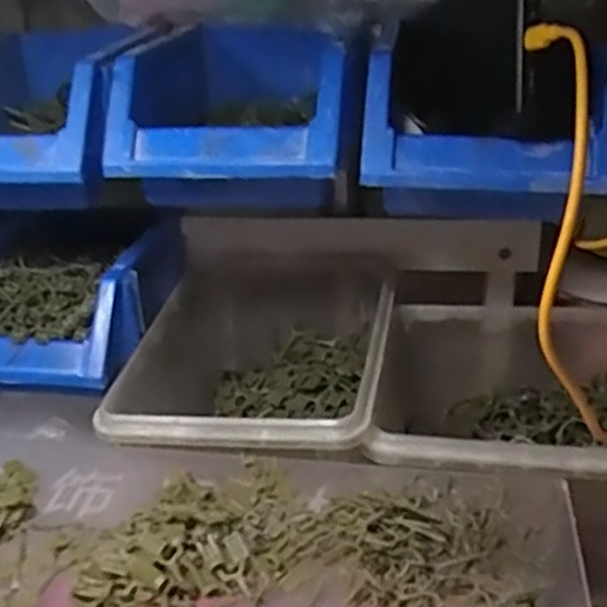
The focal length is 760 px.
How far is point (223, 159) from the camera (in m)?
0.42
